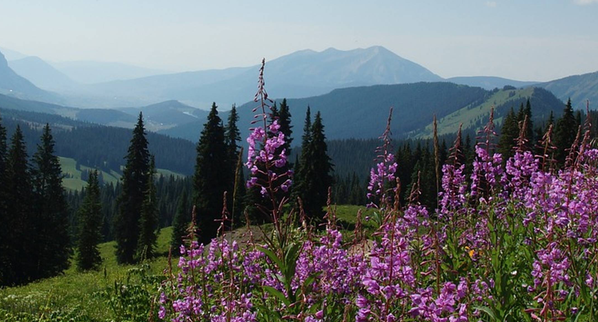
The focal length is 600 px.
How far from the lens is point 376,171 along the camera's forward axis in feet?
24.7

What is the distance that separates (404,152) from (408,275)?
2987 inches

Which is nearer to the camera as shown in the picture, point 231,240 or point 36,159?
point 231,240

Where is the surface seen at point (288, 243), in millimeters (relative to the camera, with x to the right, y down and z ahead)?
(-85, 756, 5461)

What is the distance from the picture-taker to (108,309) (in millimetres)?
13633

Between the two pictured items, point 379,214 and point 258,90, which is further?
point 379,214

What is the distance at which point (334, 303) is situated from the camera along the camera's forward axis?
211 inches

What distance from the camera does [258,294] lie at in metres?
6.33

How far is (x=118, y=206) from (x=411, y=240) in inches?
2639

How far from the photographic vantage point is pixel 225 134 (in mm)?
65933

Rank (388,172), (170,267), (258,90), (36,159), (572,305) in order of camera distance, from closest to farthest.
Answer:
(572,305)
(258,90)
(170,267)
(388,172)
(36,159)

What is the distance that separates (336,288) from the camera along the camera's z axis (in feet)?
17.6

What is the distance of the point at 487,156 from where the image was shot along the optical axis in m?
8.11

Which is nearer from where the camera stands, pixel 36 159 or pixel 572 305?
pixel 572 305

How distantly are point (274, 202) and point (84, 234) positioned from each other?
70.1 m

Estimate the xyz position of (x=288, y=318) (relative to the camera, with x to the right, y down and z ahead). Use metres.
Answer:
(-0.08, 1.23, 4.63)

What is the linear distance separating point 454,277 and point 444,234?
2.12 metres

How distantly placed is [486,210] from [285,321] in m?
3.84

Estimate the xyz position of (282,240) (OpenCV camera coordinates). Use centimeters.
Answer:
(-12, 66, 493)

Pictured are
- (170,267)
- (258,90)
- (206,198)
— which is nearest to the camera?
(258,90)

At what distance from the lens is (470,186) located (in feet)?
27.1

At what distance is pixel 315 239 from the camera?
6659mm

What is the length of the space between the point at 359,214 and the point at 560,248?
1.69m
